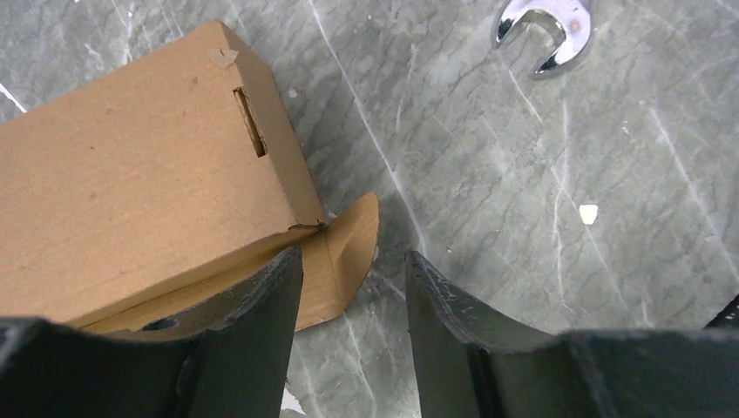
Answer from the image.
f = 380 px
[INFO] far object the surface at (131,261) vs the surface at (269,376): surface at (131,261)
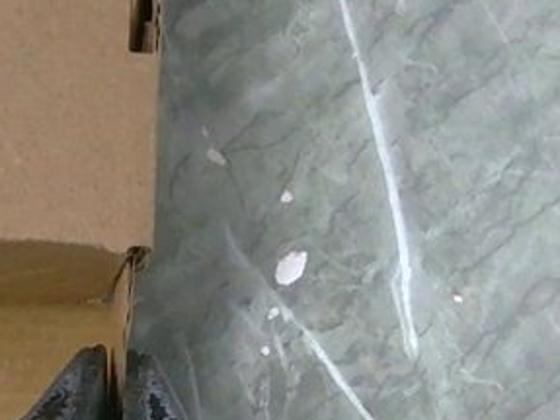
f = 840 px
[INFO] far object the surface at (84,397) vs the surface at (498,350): surface at (498,350)
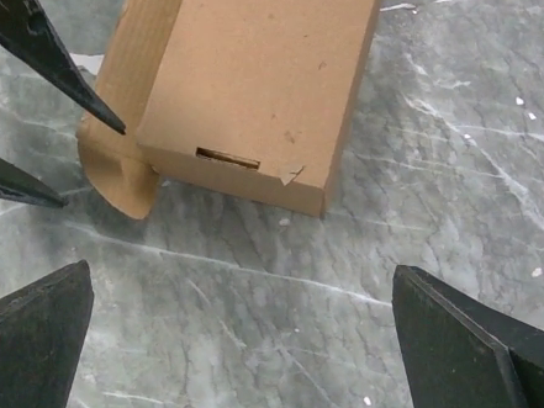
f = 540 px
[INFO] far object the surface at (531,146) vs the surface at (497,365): surface at (531,146)
